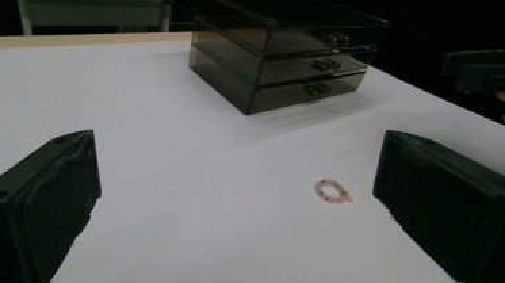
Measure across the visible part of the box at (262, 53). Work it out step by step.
Physical size ≈ 25.8 cm
Edges: (191, 48), (370, 62)
Size in the image = sqrt((370 - 191)^2 + (62 - 48)^2) = 180 px
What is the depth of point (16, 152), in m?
0.23
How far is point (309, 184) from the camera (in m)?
0.26
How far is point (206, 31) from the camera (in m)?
0.37
